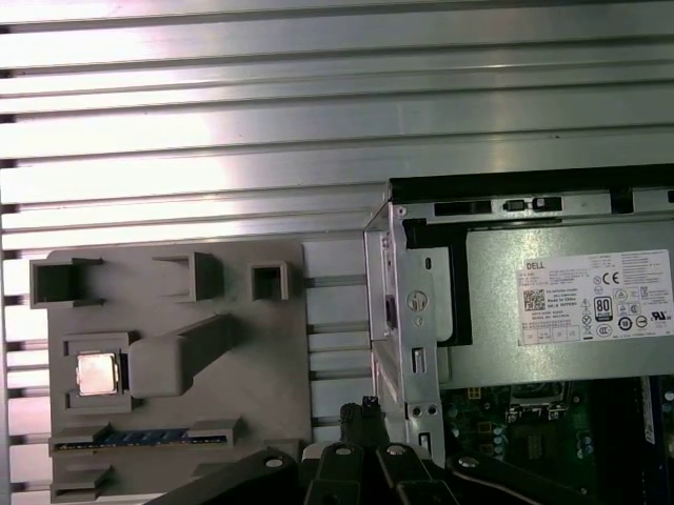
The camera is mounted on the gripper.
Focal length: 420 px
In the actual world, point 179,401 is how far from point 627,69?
490 millimetres
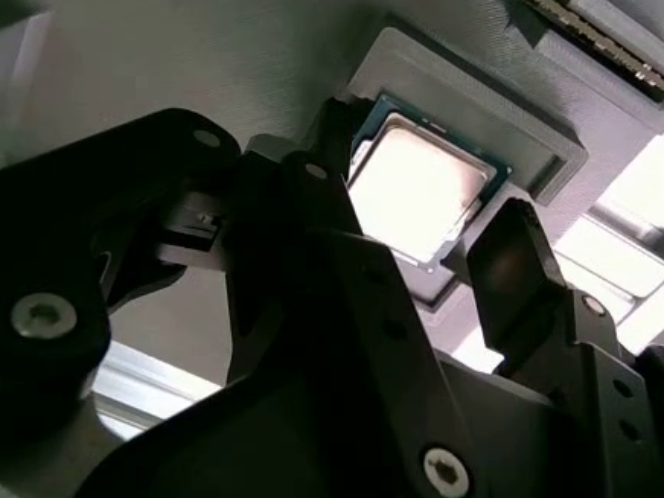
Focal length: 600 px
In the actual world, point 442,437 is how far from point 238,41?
108 millimetres
